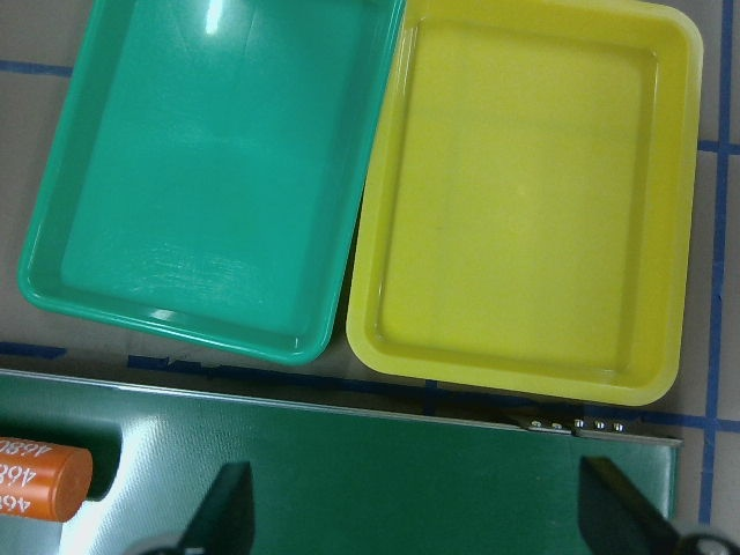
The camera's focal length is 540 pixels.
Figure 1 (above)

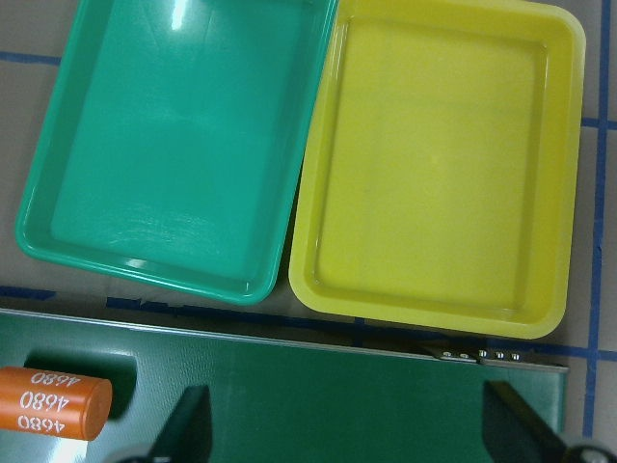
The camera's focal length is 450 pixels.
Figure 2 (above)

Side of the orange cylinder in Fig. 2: left.
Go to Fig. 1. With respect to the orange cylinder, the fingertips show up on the right side of the frame.
